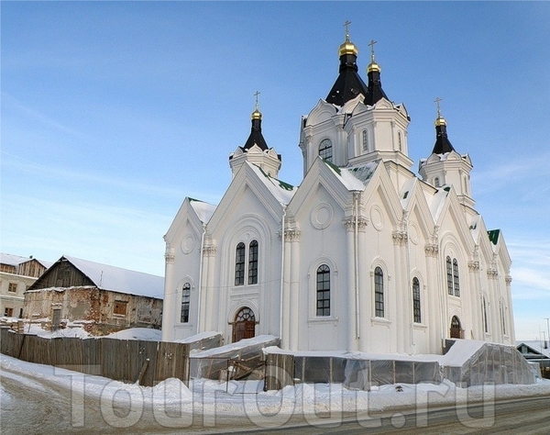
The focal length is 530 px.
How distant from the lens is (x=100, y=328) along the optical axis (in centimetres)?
3922

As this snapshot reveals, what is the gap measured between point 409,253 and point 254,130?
1818 centimetres

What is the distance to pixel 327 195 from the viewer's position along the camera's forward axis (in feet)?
88.8

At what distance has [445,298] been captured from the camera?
99.7 ft

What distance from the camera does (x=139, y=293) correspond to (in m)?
43.6

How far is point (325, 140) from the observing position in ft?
115

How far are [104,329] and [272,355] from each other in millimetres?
23757

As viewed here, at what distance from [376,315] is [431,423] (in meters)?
12.8

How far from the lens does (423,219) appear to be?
3012 centimetres

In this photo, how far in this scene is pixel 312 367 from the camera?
22016 mm

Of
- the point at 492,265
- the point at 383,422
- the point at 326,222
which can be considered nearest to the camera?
the point at 383,422

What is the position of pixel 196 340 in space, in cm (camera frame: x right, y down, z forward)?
(-414, 647, 2792)

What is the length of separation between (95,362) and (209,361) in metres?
4.65

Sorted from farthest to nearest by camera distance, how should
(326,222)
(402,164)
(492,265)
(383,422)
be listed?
1. (492,265)
2. (402,164)
3. (326,222)
4. (383,422)

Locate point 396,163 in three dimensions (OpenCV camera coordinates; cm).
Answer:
(708, -313, 3078)

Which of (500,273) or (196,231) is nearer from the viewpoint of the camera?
(196,231)

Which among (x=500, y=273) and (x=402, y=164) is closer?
(x=402, y=164)

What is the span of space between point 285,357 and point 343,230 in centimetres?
830

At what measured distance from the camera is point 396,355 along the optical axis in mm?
24031

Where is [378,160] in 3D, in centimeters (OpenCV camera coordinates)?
(564, -313, 2888)

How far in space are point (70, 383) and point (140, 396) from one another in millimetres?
3699

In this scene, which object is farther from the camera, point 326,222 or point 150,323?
point 150,323

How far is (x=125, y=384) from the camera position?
1769 cm
